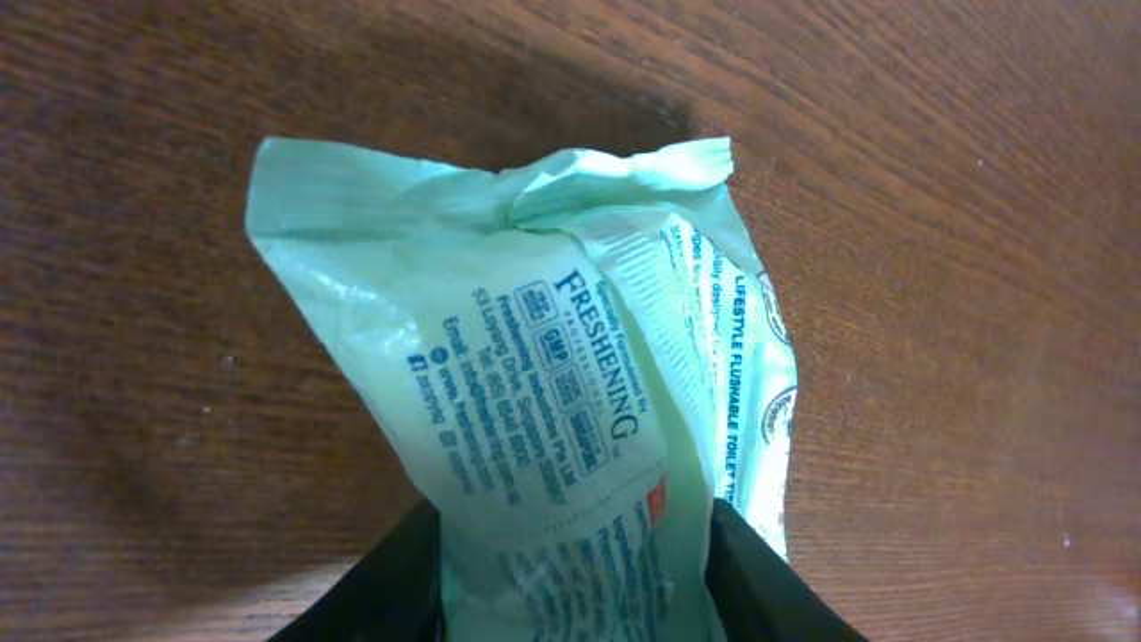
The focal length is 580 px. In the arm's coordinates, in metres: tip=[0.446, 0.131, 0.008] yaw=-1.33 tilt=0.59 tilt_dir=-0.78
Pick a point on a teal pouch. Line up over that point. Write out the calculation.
Teal pouch: pixel (537, 302)
Where the gripper would land: (564, 531)
Error right in the picture: about -0.009 m
Error up in the picture: about 0.039 m
Picture right, in the arm's axes = (cos(yaw), sin(yaw)) = (cos(-1.33), sin(-1.33)) = (0.238, -0.971)
Picture up, in the arm's axes = (-sin(yaw), cos(yaw)) = (0.971, 0.238)
Move = error right * picture right + error up * picture up = -0.009 * (0.238, -0.971) + 0.039 * (0.971, 0.238) = (0.036, 0.018) m
Goal = tip + move = (0.446, 0.131) + (0.036, 0.018) = (0.482, 0.149) m
Distance to move = sqrt(0.036^2 + 0.018^2) = 0.040 m
Lined up to begin with (within 0.02 m)? 0.040 >= 0.02, so no
